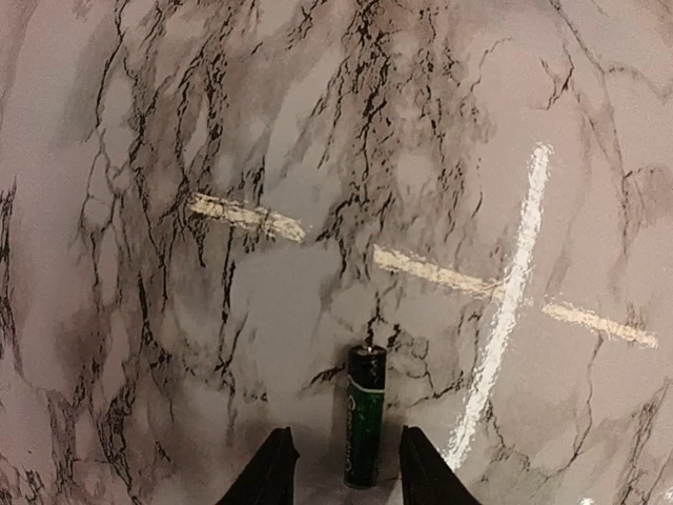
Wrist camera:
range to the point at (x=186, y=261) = 4 in
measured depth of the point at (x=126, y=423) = 4 in
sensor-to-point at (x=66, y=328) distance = 4 in
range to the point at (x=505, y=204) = 4 in
